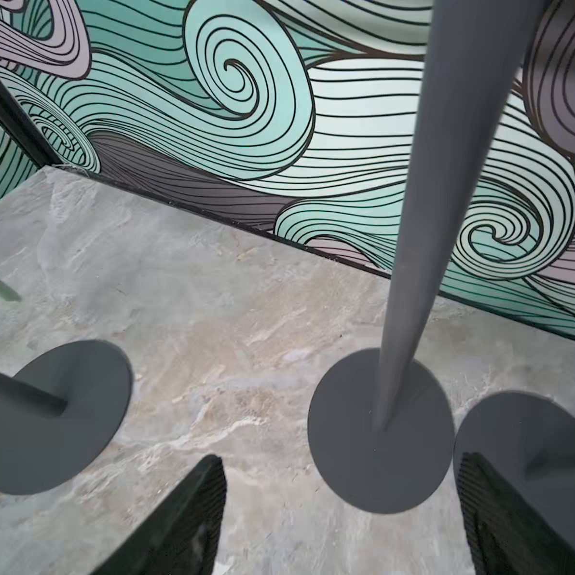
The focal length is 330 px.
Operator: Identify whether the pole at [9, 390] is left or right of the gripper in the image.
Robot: left
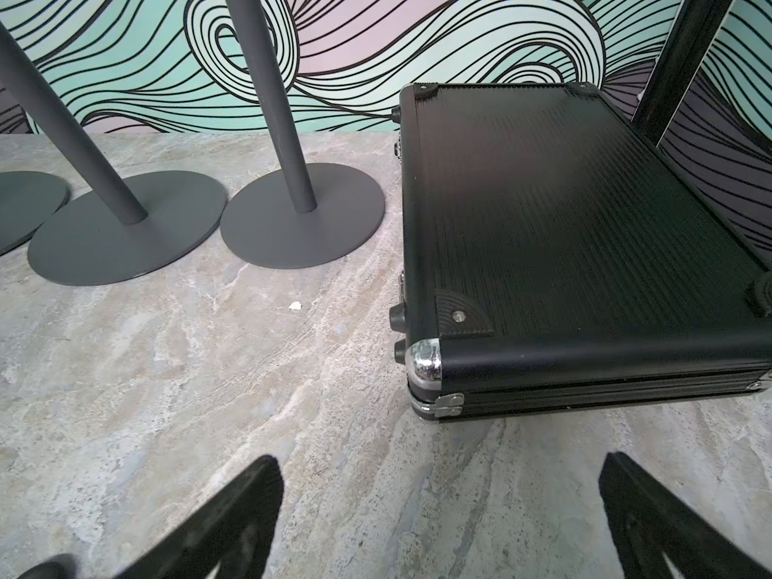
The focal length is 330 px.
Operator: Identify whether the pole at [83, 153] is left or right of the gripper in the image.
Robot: left
